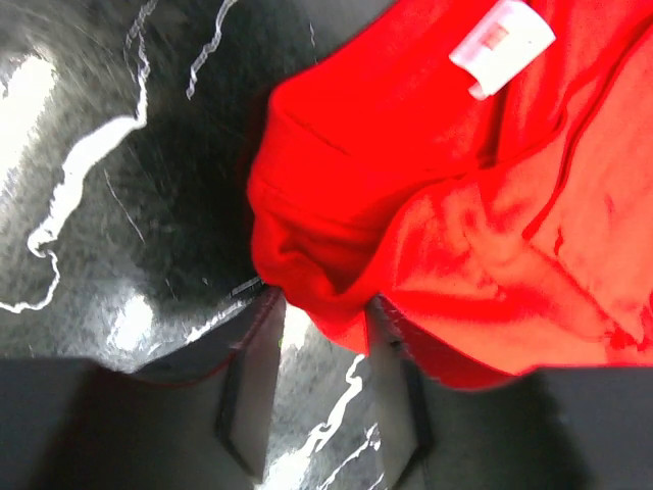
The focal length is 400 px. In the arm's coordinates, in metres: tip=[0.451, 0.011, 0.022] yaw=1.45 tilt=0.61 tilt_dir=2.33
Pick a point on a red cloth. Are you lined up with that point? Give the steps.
Red cloth: at (495, 214)
Spot straight below the gripper: (322, 300)
Offset right in the image ≈ 0.071 m
Offset up in the image ≈ 0.028 m
Image right, in the arm's axes = (cos(yaw), sin(yaw)) = (cos(1.45), sin(1.45)) = (0.121, 0.993)
Image up, in the arm's axes = (-sin(yaw), cos(yaw)) = (-0.993, 0.121)
Move = offset right · image right + offset up · image up = 0.071 · (0.121, 0.993) + 0.028 · (-0.993, 0.121) = (-0.019, 0.074) m
New position = tip + move = (0.451, 0.011) + (-0.019, 0.074) = (0.432, 0.085) m
Distance to move = √((-0.019)² + 0.074²) = 0.076 m
Lined up (within 0.02 m)? 0.076 ≥ 0.02, so no
